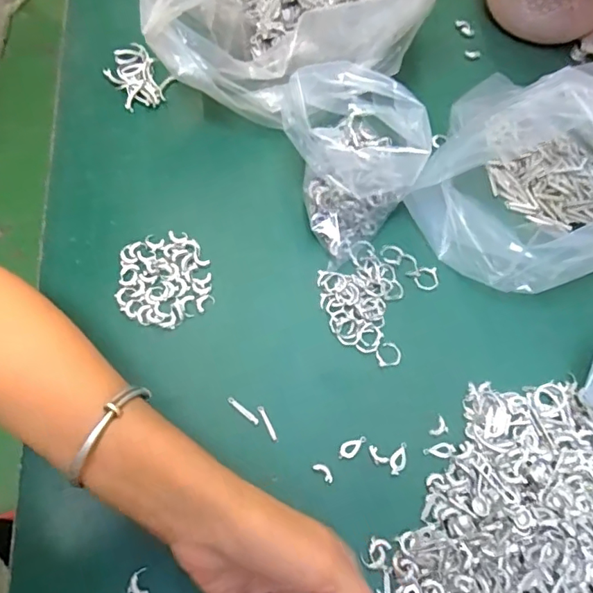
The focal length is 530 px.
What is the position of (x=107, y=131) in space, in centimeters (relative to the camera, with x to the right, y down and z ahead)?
(-15.5, -13.6, 43.2)

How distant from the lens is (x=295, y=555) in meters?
0.232

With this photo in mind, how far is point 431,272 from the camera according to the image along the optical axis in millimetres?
404

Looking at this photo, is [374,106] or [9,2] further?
[9,2]

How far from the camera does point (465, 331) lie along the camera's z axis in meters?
0.388

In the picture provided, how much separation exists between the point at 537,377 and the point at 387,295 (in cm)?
11.8

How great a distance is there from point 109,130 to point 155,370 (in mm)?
211

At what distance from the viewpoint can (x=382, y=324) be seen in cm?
38.0

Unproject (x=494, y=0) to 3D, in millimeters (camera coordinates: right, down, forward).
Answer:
(180, -270, 498)

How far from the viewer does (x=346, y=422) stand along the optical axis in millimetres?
350

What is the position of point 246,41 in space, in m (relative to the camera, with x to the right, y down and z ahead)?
(-0.044, -0.224, 0.469)

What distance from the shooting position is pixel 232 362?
36.0 centimetres

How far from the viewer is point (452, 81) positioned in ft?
1.615

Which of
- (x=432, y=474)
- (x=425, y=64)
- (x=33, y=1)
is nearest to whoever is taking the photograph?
(x=432, y=474)

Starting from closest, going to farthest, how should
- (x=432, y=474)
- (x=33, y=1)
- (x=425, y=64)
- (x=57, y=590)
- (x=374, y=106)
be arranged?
(x=57, y=590), (x=432, y=474), (x=374, y=106), (x=425, y=64), (x=33, y=1)

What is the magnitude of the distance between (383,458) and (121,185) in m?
0.279

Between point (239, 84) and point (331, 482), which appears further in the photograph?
point (239, 84)

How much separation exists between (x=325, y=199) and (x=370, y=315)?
0.090 meters

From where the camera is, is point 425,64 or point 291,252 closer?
point 291,252

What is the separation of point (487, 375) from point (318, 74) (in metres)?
0.243

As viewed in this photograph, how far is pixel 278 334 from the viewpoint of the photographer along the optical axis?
37.2 centimetres

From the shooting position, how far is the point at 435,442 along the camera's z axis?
0.349 m

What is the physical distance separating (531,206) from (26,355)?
37.7cm
